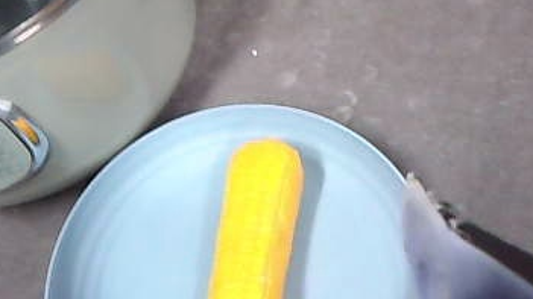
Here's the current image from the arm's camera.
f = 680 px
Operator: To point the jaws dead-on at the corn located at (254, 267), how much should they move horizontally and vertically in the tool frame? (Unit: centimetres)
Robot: right: 4.0 and down: 13.0
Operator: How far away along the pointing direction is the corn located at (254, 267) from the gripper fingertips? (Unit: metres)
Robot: 0.157
